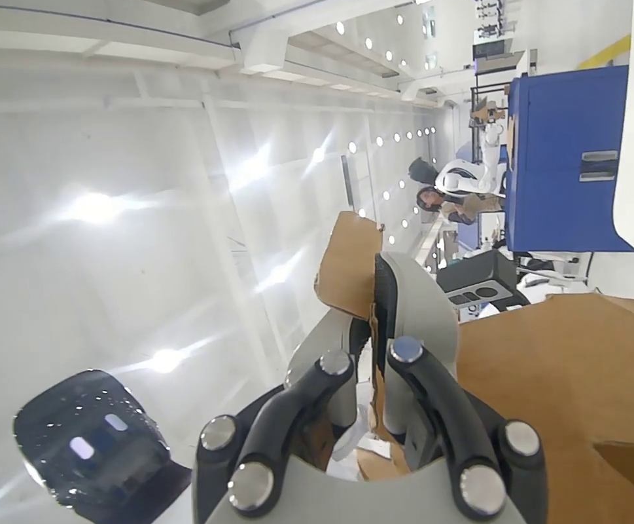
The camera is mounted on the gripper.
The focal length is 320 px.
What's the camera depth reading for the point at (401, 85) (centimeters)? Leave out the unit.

665

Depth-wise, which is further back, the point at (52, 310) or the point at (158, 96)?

point at (158, 96)

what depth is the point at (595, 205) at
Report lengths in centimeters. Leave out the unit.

100

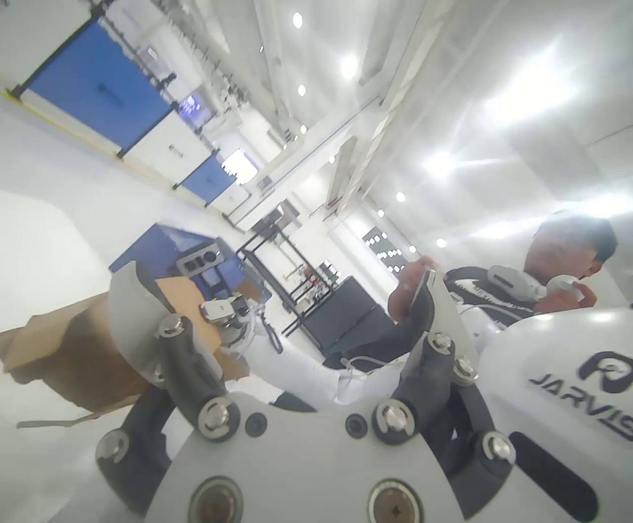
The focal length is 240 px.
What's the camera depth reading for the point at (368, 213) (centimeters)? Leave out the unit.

813

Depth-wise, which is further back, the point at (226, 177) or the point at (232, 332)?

point at (226, 177)

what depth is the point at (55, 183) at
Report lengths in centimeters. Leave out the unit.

176

